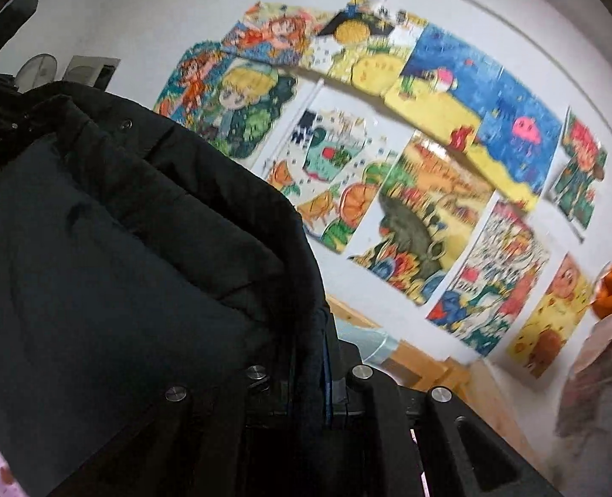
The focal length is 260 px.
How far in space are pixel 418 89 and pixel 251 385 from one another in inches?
27.69

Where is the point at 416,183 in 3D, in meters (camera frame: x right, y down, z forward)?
(0.262, -0.156, 0.572)

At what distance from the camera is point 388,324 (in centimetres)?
63.1

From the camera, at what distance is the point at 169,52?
703 millimetres

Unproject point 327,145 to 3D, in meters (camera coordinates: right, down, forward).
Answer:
(0.053, -0.254, 0.613)

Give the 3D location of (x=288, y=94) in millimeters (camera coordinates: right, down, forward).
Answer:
(-46, -415, 617)

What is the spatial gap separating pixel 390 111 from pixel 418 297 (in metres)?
0.468

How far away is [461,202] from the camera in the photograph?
0.548 metres

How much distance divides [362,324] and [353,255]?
171 millimetres

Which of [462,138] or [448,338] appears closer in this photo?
[462,138]

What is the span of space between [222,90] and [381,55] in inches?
18.48

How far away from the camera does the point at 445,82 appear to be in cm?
50.6

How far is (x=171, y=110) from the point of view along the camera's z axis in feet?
2.358

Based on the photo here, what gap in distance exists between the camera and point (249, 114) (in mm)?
651

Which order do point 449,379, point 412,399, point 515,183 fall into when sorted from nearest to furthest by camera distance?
point 412,399 < point 515,183 < point 449,379

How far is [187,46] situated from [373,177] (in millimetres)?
841

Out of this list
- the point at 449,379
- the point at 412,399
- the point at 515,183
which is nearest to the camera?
the point at 412,399

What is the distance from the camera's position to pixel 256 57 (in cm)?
62.0

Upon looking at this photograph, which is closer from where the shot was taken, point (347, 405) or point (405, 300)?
point (347, 405)

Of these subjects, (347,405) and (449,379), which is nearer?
(347,405)

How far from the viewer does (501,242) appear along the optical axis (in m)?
0.530

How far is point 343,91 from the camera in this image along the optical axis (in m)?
0.581

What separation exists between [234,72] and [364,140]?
452 mm
